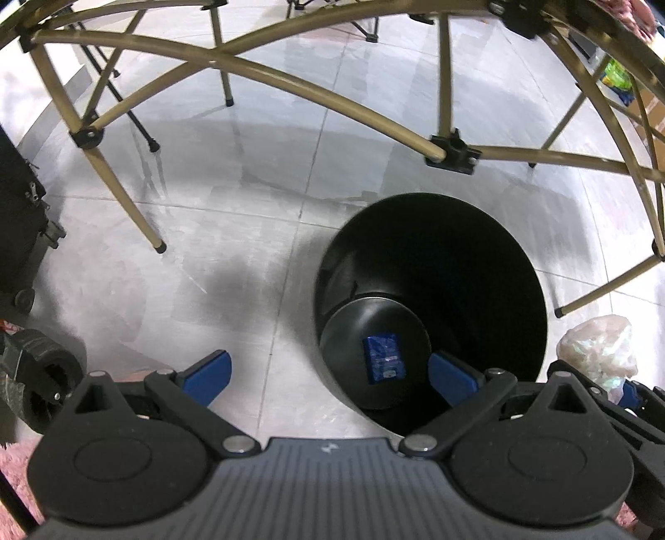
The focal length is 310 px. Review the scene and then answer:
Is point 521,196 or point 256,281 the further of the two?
point 521,196

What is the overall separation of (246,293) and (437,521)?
0.494 meters

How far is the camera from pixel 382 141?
0.649m

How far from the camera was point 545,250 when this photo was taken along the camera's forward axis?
0.586m

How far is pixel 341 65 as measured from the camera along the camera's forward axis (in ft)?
2.501

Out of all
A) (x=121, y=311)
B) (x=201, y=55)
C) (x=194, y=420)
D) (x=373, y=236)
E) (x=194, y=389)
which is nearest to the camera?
(x=194, y=420)

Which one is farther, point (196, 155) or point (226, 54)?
point (196, 155)

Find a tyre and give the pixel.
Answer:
[46, 382]

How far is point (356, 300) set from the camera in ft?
1.655

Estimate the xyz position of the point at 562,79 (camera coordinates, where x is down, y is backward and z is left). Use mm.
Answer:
(-1009, -992, -1175)

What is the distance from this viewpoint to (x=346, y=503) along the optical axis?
4.3cm

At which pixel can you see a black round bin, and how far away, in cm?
(457, 270), 34.7 cm

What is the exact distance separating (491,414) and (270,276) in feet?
1.545

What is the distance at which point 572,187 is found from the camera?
0.679 metres

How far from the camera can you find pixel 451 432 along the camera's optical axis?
2.50 inches

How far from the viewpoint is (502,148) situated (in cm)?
23.2

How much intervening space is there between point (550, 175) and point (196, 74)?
1072 millimetres

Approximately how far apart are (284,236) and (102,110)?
0.789m

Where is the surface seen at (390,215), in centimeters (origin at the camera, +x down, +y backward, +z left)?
(-5.9, -28.4, -5.6)

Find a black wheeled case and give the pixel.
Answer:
(21,233)

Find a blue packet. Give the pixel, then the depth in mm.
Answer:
(385,359), 451 mm
